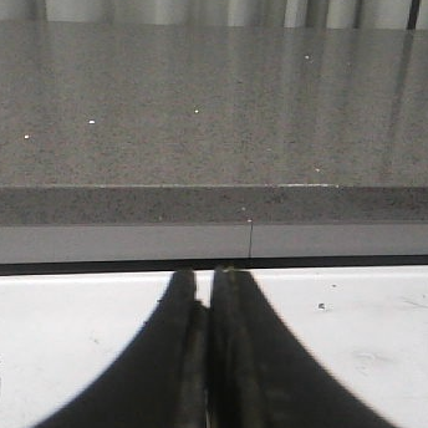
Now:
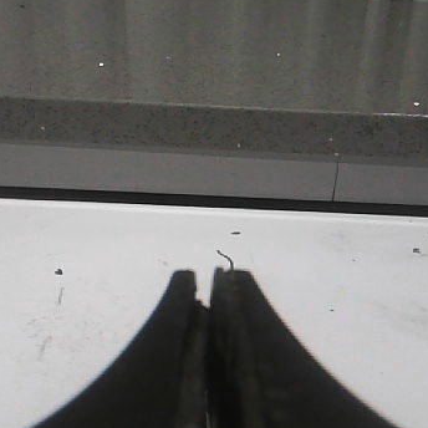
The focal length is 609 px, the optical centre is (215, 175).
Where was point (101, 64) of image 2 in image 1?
[26, 136]
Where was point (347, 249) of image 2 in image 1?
hidden
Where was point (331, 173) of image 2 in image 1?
[245, 233]
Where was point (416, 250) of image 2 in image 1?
[321, 306]
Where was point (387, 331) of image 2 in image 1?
hidden
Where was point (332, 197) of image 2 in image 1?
[248, 253]
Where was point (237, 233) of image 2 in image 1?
hidden
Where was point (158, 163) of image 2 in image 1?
[86, 237]
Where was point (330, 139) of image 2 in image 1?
[243, 208]
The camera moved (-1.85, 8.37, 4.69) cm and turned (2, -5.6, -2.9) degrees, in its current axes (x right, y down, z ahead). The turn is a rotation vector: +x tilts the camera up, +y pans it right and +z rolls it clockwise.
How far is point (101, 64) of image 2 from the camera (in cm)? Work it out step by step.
Same point in image 1: (26, 136)
Lens distortion: small
With the camera's turn undone = (26, 136) rotated by (-2, 5.6, 2.9) degrees = (91, 150)
Parallax in y = 150 - 64 = 86 px
Pixels from centre = 150 - 175 = -25 px
Depth = (focal length * move down - pixels from centre * move ahead) / parallax = (609 * 8.37 - (-25) * 4.69) / 86 = (5097.33 - (-117.25)) / 86 = 5214.58 / 86 = 60.6 cm
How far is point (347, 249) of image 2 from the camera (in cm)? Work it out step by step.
Same point in image 1: hidden, so can't triangulate
Estimated depth: about 48.8 cm
